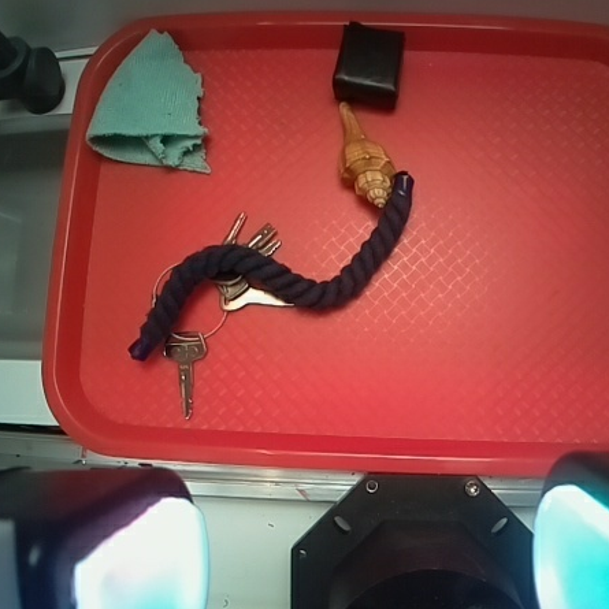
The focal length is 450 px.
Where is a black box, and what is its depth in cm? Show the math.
Location: (368, 65)
Edges: (361, 105), (377, 28)
Span in pixels = √((377 - 361)² + (105 - 28)²) = 79 px
True span ≈ 5.2 cm
Distance = focal length · true span / span in pixels = 450 · 5.2 / 79 = 29.6 cm
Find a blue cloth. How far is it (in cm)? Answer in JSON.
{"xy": [147, 108], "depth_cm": 29.2}
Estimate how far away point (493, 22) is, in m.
0.30
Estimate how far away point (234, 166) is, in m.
0.31
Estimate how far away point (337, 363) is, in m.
0.29
